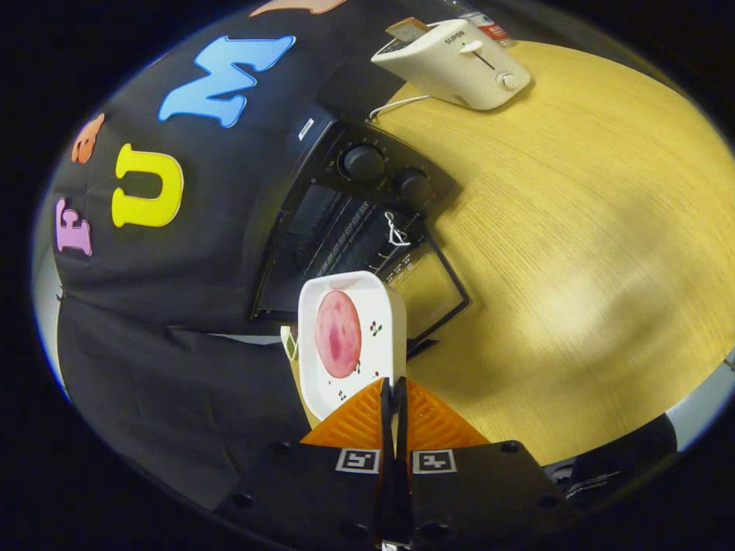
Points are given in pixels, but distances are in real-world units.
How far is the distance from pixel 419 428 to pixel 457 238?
0.792 ft

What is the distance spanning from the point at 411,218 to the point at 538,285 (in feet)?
0.544

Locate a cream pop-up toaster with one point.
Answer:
(456,65)

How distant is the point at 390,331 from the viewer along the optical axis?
0.143 m

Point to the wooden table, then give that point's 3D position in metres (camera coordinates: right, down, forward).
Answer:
(593, 229), at (0.195, -0.049, 0.143)

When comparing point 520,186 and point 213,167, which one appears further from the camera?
point 213,167

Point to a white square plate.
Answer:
[382, 306]

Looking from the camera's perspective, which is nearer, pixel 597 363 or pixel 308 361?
pixel 597 363

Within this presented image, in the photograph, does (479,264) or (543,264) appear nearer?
(543,264)

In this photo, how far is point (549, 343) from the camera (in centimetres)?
16.3

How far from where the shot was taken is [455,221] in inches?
10.94

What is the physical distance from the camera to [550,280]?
6.92 inches

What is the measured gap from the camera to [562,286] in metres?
0.165

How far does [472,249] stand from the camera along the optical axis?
25.3 cm

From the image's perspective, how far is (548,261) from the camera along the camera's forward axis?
18.0 centimetres

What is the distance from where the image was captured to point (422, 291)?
30.2 centimetres

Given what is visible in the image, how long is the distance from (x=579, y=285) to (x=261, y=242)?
31.6 centimetres

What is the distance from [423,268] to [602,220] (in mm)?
222

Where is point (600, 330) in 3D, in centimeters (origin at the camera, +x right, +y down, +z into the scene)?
(18.4, 5.2, 12.4)

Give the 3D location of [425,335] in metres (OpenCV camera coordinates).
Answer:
(0.063, 0.077, 0.263)

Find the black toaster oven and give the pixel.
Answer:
(333, 223)
